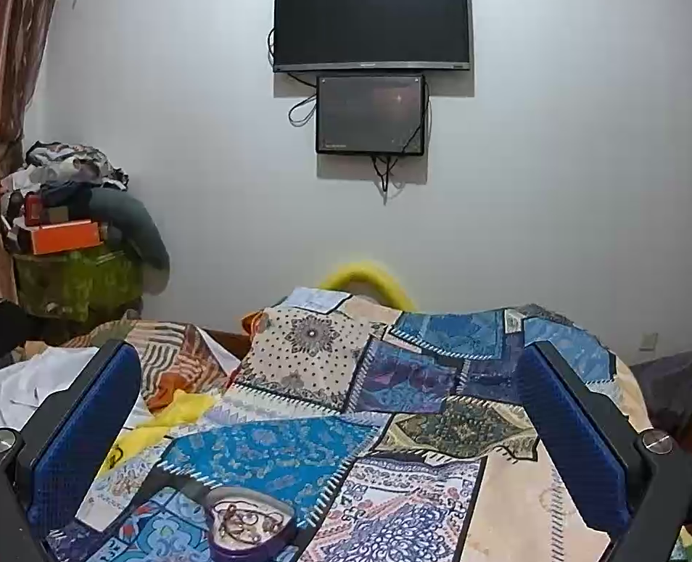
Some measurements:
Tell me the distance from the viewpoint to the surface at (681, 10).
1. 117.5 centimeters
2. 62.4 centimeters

1.

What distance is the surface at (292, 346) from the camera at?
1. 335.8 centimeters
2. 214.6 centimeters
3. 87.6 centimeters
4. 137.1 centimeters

3.

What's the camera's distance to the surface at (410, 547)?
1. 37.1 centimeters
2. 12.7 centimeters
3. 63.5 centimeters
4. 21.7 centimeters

1.

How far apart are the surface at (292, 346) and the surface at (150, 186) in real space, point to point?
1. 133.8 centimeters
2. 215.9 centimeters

1.

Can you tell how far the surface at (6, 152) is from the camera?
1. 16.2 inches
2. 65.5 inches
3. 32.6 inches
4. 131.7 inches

2.

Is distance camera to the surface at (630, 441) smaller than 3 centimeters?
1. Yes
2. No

2.

